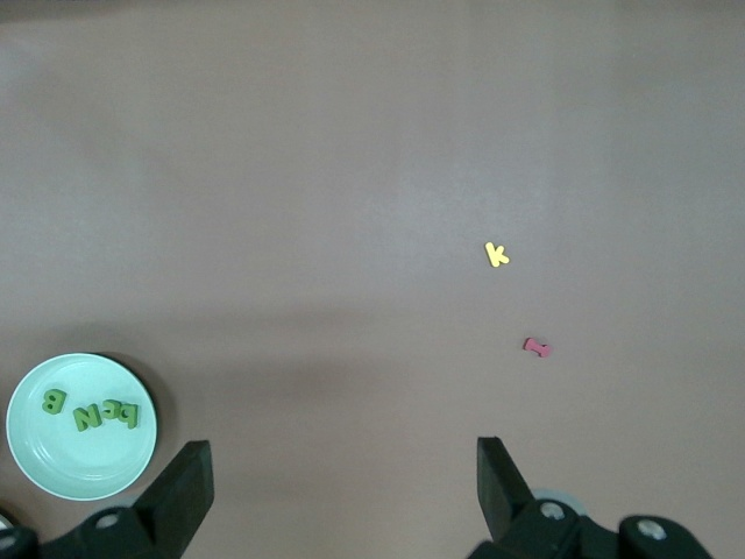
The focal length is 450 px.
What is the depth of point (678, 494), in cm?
61.2
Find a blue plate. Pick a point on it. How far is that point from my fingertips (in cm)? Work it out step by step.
Where the fingertips would meet: at (345, 445), depth ≈ 16.4 cm
Blue plate: at (86, 465), depth ≈ 61.5 cm
Forward = object depth − fingertip depth = 61.5 − 16.4 = 45.1 cm
Right of the fingertips ≈ -38.7 cm
Down from the fingertips ≈ 19.4 cm
Distance = √(forward² + right² + down²) = √(45.1² + (-38.7)² + 19.4²) = 62.5 cm
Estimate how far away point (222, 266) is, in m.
0.604
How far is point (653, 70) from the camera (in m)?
0.582
